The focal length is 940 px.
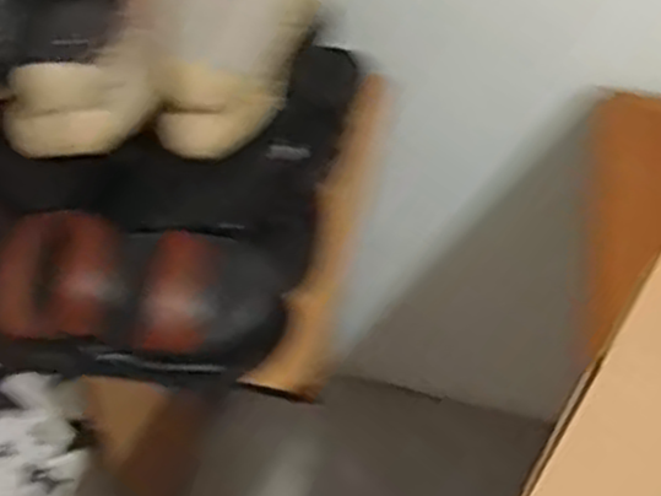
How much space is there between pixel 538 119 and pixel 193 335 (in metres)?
0.507

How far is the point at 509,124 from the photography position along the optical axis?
106.6cm

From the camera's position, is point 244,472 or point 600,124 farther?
point 244,472

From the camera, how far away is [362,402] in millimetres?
1503

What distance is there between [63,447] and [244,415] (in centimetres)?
31.4

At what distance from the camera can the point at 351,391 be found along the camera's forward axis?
1498mm

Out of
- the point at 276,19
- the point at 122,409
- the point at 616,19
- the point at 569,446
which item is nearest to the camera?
the point at 569,446

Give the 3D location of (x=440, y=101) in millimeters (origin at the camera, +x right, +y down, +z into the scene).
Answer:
(121, -163, 1061)

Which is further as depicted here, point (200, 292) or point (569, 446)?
point (200, 292)

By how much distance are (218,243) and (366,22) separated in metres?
0.365

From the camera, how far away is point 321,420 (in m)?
1.488

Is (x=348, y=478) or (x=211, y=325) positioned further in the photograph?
(x=348, y=478)

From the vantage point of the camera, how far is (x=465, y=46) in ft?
3.367

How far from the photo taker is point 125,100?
72.8cm

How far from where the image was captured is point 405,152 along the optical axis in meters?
1.098

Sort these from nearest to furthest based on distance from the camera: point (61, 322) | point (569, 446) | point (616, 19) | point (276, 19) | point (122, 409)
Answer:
point (569, 446) → point (61, 322) → point (276, 19) → point (616, 19) → point (122, 409)

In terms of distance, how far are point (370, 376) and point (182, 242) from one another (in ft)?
2.621

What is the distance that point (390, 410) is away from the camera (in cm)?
150.8

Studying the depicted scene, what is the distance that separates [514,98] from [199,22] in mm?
419

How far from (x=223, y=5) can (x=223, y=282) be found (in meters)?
0.222

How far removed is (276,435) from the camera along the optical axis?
4.791 feet

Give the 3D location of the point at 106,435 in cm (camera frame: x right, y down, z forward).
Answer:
(-28.9, 24.1, 119.2)

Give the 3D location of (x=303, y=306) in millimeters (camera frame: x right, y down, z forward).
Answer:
(-23, 49, 793)
